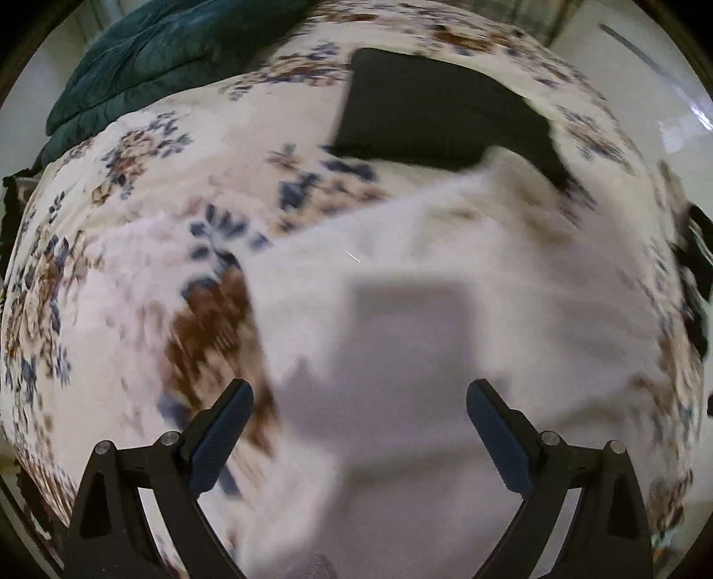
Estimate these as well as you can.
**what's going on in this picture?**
a robot gripper is held over a pale piece of cloth spread on floral bedding, with a dark piece and a teal quilted cover further back.

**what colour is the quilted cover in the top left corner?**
dark teal

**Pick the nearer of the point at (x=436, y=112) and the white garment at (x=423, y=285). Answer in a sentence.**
Of the two, the point at (x=436, y=112) and the white garment at (x=423, y=285), the one nearest the camera is the white garment.

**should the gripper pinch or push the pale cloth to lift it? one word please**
pinch

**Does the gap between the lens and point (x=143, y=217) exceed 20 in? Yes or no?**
No

